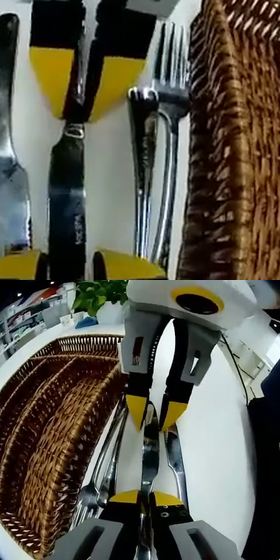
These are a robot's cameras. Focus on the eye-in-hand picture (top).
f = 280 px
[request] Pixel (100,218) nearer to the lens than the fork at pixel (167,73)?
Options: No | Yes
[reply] Yes
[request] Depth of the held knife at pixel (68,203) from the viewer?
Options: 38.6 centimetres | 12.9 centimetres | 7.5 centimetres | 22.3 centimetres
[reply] 12.9 centimetres
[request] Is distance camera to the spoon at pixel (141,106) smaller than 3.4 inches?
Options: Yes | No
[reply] No
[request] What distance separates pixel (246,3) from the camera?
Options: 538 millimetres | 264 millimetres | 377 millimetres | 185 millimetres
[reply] 185 millimetres
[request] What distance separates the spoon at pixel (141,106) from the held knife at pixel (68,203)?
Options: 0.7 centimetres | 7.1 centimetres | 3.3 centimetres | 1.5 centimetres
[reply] 7.1 centimetres
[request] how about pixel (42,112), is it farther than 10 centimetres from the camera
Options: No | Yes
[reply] Yes
